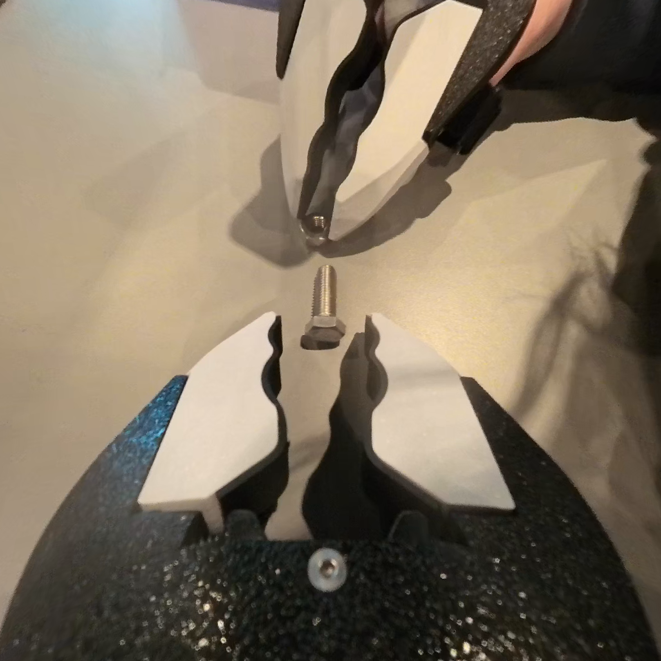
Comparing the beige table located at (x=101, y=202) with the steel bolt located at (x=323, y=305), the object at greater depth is the beige table.
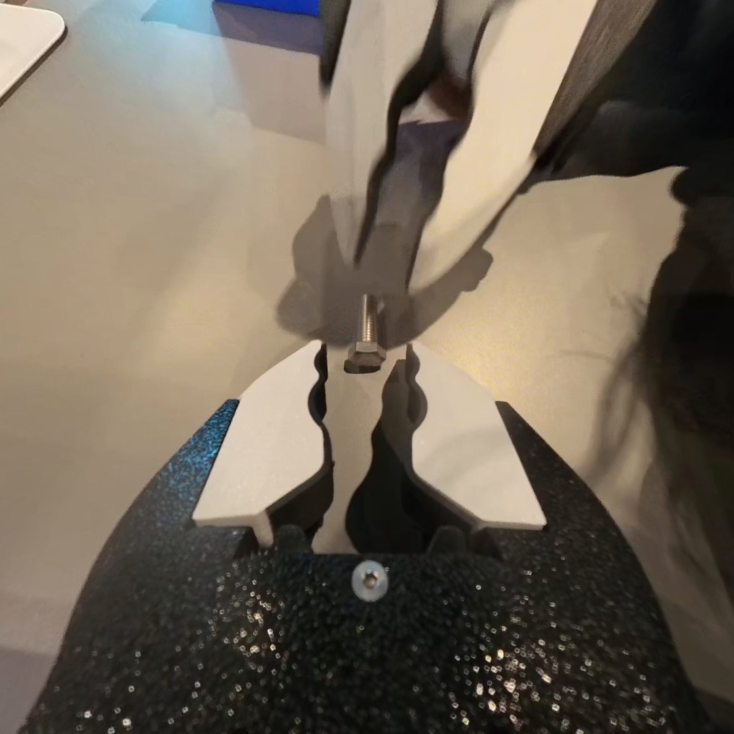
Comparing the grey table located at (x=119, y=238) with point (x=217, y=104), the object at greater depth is point (x=217, y=104).
